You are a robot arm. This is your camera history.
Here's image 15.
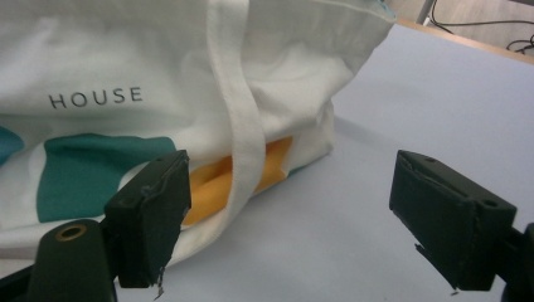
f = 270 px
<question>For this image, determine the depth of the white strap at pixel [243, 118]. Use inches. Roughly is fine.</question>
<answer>About 6 inches.</answer>
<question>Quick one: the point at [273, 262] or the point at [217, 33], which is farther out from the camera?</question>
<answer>The point at [273, 262].</answer>
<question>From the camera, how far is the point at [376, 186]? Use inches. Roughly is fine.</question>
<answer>About 8 inches.</answer>
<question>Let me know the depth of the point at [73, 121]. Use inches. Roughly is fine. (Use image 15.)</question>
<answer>About 8 inches.</answer>
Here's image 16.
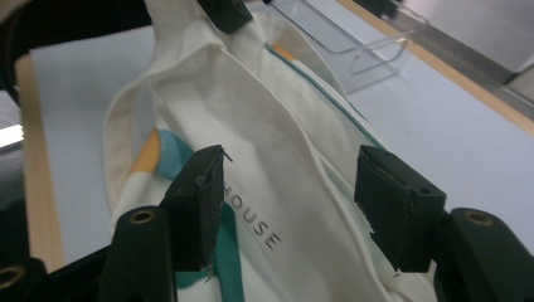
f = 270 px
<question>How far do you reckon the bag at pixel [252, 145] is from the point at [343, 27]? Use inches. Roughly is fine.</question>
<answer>About 15 inches.</answer>
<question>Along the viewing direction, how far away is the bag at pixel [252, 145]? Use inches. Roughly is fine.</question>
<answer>About 7 inches.</answer>
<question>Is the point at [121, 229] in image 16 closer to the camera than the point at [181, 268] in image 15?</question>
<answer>Yes.</answer>
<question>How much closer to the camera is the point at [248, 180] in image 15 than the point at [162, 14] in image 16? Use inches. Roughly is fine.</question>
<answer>2 inches.</answer>
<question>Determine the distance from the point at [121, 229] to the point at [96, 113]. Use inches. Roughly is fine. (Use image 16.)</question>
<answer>About 13 inches.</answer>
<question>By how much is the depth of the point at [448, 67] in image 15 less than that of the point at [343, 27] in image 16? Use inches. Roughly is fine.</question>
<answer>6 inches.</answer>
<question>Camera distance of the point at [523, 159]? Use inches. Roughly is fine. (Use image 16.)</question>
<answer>About 12 inches.</answer>
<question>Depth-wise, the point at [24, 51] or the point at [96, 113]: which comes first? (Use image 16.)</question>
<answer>The point at [96, 113].</answer>
